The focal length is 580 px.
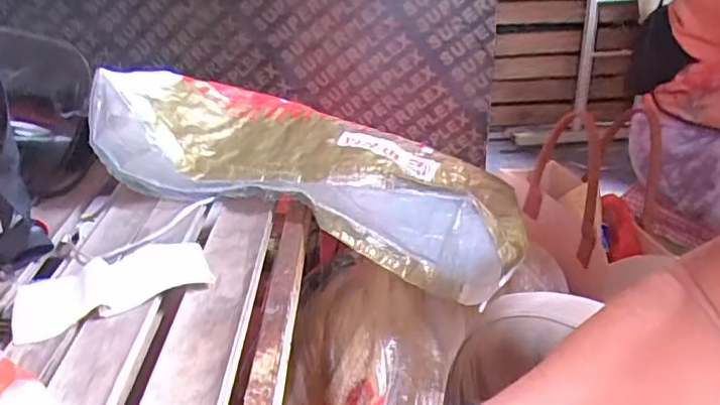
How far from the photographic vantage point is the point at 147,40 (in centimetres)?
118.9

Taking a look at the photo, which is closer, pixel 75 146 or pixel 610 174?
pixel 75 146

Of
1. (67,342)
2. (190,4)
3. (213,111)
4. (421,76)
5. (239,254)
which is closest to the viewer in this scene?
(67,342)

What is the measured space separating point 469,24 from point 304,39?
379 mm

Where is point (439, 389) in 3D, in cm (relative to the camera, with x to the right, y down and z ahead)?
(8.2, 19.4, 59.6)

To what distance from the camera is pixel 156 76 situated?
74.8 cm

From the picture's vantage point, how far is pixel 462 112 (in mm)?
1360

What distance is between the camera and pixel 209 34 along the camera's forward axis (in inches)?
45.99

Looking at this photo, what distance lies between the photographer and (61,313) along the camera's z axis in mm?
480

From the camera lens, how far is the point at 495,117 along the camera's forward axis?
6.049ft

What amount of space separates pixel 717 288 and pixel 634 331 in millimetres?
53

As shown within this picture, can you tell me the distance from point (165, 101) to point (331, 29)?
1.871 ft

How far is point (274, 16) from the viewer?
1.214m

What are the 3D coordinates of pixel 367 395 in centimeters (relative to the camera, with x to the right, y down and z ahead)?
(0.7, 18.7, 55.8)

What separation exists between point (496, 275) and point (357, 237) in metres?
0.155

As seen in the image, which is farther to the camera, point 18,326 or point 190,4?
point 190,4

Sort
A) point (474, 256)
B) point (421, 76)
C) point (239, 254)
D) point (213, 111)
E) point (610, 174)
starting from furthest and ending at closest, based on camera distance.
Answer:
point (610, 174) → point (421, 76) → point (213, 111) → point (474, 256) → point (239, 254)

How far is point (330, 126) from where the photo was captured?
2.414ft

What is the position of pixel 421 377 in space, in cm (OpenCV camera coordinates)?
(6.5, 18.7, 61.5)

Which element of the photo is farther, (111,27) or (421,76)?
(421,76)

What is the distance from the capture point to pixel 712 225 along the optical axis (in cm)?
83.1

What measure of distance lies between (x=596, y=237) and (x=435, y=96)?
586 millimetres

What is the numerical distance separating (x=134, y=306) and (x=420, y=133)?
3.291 feet
